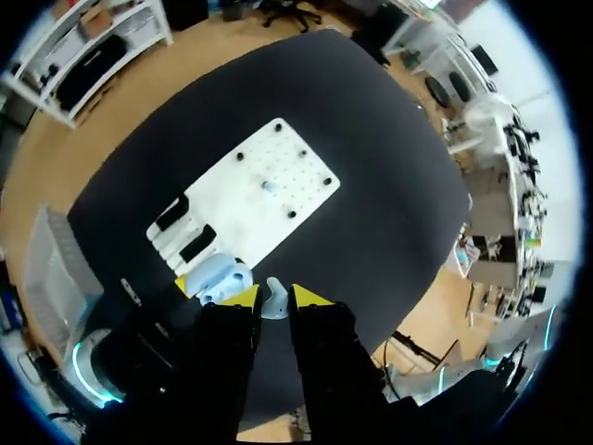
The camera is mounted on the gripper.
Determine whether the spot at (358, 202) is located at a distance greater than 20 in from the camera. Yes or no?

no

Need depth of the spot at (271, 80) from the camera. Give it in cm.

31.9

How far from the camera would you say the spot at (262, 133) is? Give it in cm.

30.5

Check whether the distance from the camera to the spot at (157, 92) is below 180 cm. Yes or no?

yes

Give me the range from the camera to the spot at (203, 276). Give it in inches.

5.5

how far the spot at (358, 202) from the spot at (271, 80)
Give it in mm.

289

